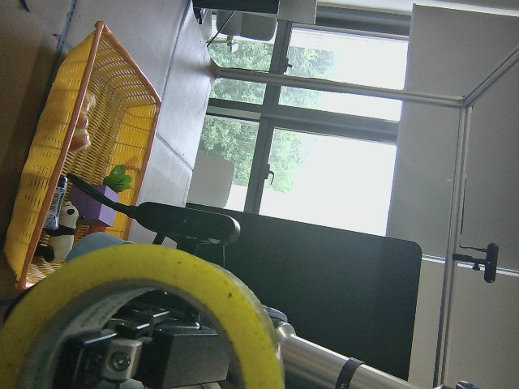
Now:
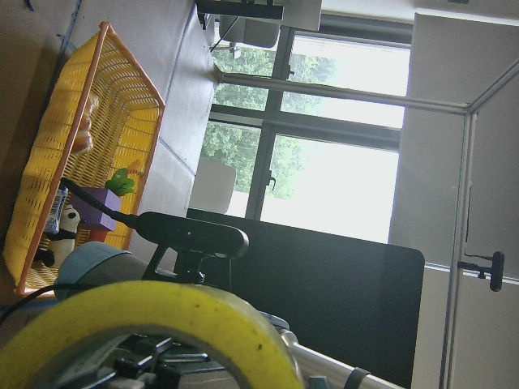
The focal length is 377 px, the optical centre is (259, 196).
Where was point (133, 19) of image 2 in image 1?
[128, 17]
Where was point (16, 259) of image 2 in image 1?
[17, 255]
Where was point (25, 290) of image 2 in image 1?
[26, 285]
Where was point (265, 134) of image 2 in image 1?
[264, 127]
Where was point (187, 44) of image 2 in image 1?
[183, 39]
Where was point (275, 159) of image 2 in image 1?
[274, 152]
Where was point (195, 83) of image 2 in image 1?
[192, 79]
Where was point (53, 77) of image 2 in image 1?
[50, 76]
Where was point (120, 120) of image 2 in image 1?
[117, 117]
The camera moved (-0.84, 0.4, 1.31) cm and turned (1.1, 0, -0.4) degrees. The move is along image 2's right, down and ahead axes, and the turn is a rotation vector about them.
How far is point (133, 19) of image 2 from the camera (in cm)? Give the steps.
Same point in image 1: (128, 17)
Lens distortion: small
Without the rotation = (128, 17) rotated by (-1.1, 0, 0.4) degrees = (130, 25)
Shift in y = 25 - 19 = 6 px, too small to triangulate
Estimated depth: about 74.8 cm
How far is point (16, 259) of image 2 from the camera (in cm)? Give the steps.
Same point in image 1: (17, 255)
Lens distortion: small
Without the rotation = (17, 255) rotated by (-1.1, 0, 0.4) degrees = (16, 261)
Shift in y = 261 - 259 = 2 px, too small to triangulate
Estimated depth: about 47.5 cm
